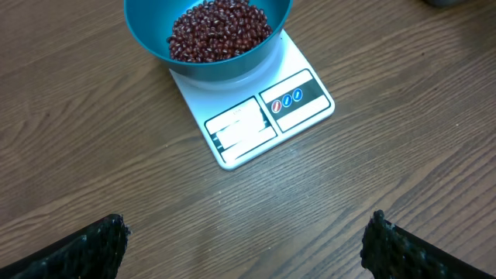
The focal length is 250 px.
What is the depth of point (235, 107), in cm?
29.4
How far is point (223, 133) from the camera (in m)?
0.29
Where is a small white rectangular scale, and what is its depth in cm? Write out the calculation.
Pixel: (256, 108)
Opposite edges: (196, 122), (308, 63)
Apparent span = √((308 - 196)² + (122 - 63)²) = 127 px
Physical span ≈ 15.1 cm
Distance = focal length · physical span / apparent span = 250 · 15.1 / 127 = 29.7 cm
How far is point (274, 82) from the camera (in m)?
0.30
